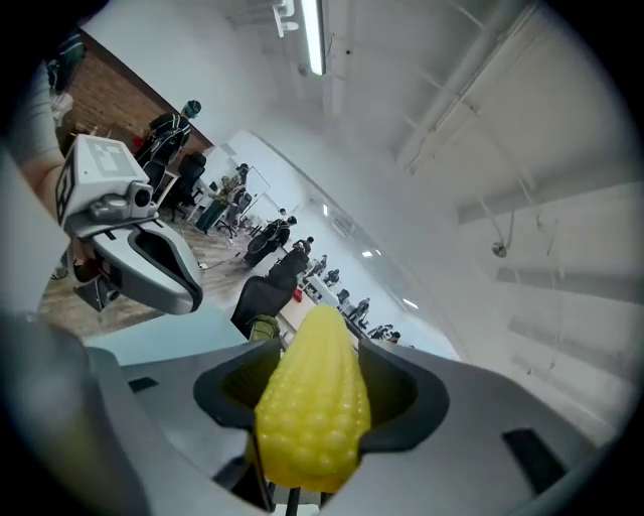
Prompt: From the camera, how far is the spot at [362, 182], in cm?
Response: Estimated at 214.9 cm.

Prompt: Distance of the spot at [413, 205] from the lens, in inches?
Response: Around 83.0 in.

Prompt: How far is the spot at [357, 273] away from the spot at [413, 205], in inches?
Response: Just about 140.8 in.

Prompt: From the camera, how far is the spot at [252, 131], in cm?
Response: Estimated at 224.2 cm.

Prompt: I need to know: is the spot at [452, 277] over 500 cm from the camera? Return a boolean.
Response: false

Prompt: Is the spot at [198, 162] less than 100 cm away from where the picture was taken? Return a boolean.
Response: false

